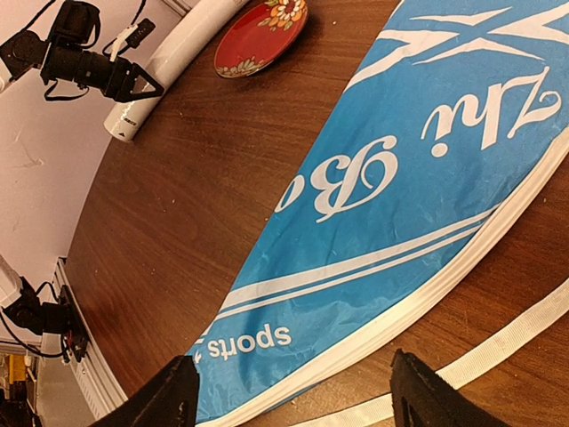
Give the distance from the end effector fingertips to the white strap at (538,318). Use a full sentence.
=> The separation between the fingertips and the white strap at (538,318) measures 17.0 cm.
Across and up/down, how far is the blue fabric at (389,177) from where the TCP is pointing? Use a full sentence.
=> The sideways and vertical offset from the gripper's axis to the blue fabric at (389,177) is 6.9 cm to the right and 2.7 cm up.
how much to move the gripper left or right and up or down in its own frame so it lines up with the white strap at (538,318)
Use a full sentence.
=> Aligning the claw with the white strap at (538,318) in the tool frame takes 16.2 cm to the right and 3.4 cm down.
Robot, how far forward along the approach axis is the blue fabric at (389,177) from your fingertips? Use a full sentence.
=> To be level with the blue fabric at (389,177), the gripper must still advance 13.5 cm.
